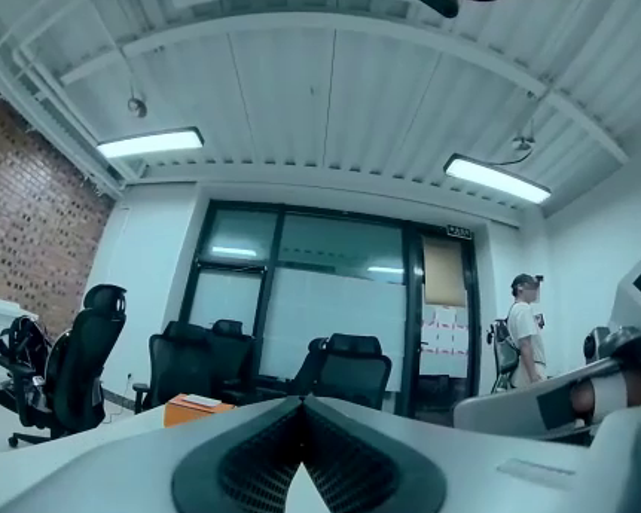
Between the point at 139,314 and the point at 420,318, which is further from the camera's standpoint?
the point at 420,318

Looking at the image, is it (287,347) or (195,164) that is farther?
(195,164)

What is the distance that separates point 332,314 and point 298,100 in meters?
2.025

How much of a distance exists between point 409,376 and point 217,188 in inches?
118.51

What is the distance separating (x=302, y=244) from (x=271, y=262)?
0.417 m

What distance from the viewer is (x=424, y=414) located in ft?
6.341

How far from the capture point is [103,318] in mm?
768

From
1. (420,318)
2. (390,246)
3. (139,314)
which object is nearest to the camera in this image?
(139,314)

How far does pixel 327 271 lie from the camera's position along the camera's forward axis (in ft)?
8.119

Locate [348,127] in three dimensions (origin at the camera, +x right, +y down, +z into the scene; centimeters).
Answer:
(26.8, -117.9, 194.5)

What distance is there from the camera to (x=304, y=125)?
77.09 inches

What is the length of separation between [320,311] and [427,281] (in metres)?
1.289

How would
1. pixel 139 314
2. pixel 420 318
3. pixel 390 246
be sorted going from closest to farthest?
1. pixel 139 314
2. pixel 420 318
3. pixel 390 246

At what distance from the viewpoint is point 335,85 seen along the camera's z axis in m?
1.581

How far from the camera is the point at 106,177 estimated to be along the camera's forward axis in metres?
2.013

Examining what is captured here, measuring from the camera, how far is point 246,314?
2.194 meters

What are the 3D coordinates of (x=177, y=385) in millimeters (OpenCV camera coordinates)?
(-942, 840, 1145)

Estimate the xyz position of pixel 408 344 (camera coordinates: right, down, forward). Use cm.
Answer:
(95.1, 90.9, 220.1)

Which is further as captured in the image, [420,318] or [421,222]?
[421,222]

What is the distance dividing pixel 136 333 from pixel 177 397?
6.718 feet

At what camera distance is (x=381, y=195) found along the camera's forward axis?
2.398 meters

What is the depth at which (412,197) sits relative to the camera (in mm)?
2415

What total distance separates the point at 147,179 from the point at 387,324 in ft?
11.036
